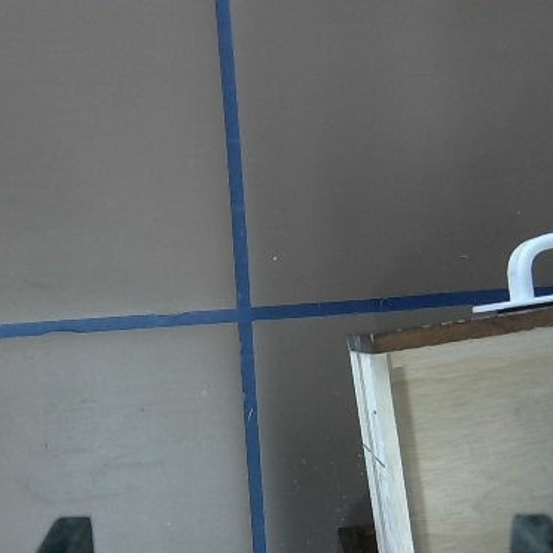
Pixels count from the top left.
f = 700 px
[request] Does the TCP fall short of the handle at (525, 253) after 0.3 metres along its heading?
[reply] Nope.
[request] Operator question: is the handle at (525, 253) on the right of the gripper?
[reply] Yep.
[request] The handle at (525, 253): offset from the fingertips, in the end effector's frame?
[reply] Right 0.123 metres, up 0.049 metres and forward 0.210 metres.
